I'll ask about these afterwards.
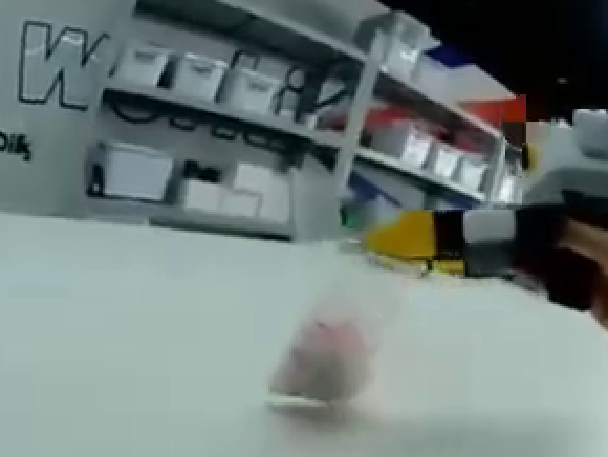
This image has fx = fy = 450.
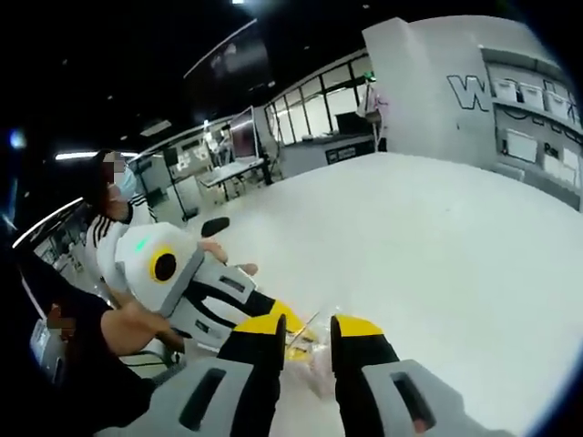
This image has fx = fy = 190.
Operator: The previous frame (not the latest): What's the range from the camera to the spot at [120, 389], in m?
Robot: The camera is 0.287 m from the spot at [120, 389].
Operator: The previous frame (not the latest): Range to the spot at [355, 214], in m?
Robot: The camera is 2.752 m from the spot at [355, 214].
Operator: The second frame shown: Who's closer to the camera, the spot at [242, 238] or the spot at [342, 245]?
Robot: The nearer one is the spot at [342, 245].
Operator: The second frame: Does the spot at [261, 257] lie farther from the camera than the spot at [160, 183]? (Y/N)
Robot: N
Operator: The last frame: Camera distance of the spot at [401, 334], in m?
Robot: The spot at [401, 334] sits about 0.179 m away.
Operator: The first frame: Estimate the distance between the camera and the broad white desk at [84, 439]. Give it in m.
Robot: Somewhere near 0.217 m.
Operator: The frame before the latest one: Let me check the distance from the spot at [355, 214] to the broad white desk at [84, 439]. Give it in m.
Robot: Approximately 2.582 m.
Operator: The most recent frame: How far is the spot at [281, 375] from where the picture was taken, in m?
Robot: About 0.167 m.
